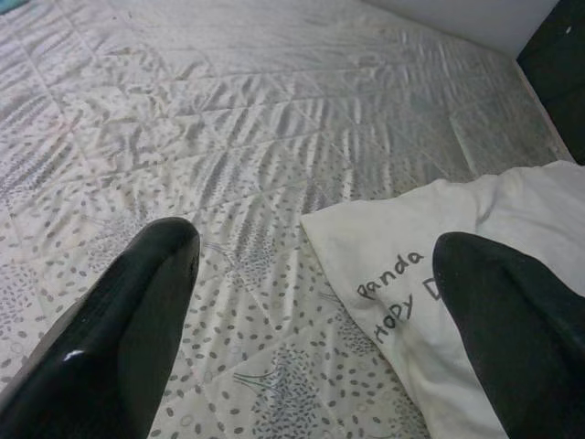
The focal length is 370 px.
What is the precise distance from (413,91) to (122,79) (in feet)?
2.122

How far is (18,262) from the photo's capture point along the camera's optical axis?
0.386 metres

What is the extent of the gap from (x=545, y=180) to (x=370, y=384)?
0.367 metres

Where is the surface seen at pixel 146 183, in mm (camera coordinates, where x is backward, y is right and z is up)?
(-495, -201, 45)

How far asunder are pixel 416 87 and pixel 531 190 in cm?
54.4

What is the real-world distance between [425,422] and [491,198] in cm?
26.0

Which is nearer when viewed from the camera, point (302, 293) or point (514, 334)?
point (514, 334)

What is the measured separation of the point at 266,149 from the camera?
0.606 meters

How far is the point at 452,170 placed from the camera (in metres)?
0.739

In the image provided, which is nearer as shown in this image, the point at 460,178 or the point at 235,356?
the point at 235,356

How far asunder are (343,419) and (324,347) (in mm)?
74

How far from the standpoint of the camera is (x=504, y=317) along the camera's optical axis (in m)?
0.073

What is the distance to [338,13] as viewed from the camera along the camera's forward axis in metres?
1.082

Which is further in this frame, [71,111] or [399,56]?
[399,56]

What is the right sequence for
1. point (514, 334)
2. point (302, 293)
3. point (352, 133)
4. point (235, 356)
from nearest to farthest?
1. point (514, 334)
2. point (235, 356)
3. point (302, 293)
4. point (352, 133)

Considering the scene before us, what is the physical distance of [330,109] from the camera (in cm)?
74.2

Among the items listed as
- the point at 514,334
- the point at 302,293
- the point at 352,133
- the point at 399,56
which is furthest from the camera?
the point at 399,56

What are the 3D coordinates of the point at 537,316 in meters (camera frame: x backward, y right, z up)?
(-0.064, 0.042, -0.017)

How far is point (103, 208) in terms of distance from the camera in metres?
0.453

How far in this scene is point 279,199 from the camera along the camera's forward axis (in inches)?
21.46

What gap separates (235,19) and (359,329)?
0.767 metres

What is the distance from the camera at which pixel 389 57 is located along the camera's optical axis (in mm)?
994

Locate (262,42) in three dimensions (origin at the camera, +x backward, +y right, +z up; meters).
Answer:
(-0.838, -0.078, 0.394)
